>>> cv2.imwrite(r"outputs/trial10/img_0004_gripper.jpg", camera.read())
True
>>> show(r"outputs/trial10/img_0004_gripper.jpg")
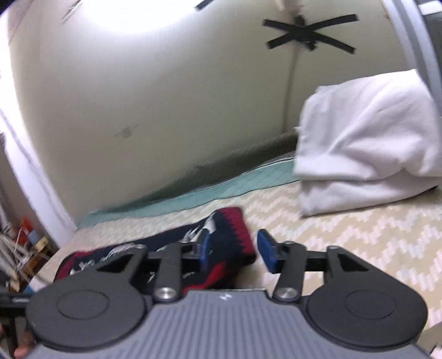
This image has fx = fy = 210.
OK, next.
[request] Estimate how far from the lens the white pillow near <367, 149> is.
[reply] 208 millimeters, roughly.
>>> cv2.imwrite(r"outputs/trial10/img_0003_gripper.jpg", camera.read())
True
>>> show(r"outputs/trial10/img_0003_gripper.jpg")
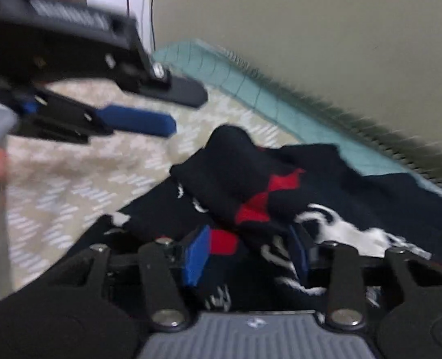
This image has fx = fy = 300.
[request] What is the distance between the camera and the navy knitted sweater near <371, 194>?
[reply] It's about 223 millimeters away.
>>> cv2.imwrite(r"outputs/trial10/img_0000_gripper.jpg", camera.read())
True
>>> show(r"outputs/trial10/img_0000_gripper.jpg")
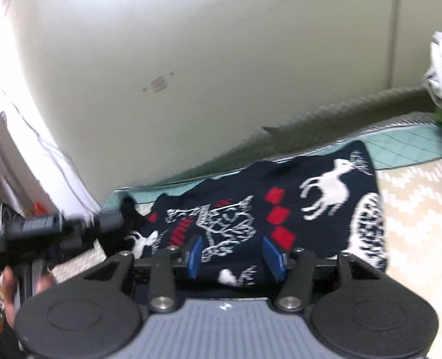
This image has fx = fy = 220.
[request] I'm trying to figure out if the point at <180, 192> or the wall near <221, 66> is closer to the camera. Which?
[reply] The wall near <221, 66> is closest.
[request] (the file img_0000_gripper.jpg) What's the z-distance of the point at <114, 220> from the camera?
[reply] It's about 213 millimeters away.
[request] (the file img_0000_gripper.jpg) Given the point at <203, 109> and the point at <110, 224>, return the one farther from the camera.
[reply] The point at <203, 109> is further away.
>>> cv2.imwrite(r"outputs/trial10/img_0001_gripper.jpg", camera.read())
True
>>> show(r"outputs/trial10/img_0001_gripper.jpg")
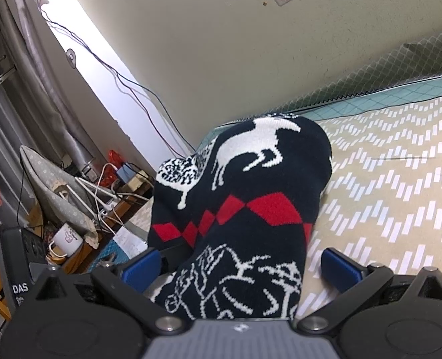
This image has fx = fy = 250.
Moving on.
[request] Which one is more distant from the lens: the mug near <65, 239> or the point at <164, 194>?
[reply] The mug near <65, 239> sits farther back.
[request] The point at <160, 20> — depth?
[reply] Approximately 544 millimeters.
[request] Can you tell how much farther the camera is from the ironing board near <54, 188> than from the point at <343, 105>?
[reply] The ironing board near <54, 188> is 313 millimeters farther back.
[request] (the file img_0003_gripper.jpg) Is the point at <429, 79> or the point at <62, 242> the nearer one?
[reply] The point at <62, 242> is closer.
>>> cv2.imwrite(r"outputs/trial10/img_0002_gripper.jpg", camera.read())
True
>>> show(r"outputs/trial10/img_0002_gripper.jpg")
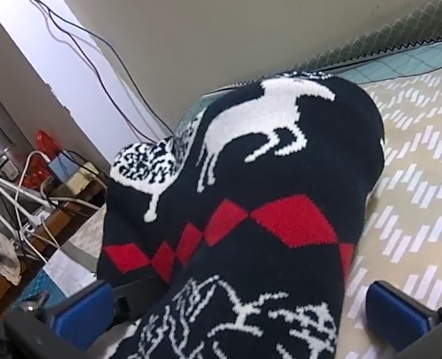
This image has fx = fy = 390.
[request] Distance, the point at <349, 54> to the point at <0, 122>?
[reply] Somewhere around 1011 millimeters.
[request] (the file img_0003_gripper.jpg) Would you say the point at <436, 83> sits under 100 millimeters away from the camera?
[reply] no
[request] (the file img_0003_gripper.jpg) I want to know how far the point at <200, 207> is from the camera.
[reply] Roughly 210 millimeters from the viewpoint.
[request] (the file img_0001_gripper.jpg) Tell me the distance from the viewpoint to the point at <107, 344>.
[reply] I'd estimate 46 millimeters.
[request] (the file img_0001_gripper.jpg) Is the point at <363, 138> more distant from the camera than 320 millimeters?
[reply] no
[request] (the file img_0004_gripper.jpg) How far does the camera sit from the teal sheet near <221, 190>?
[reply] Its depth is about 436 millimeters.
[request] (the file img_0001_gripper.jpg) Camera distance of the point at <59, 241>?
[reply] Depth: 656 millimeters.
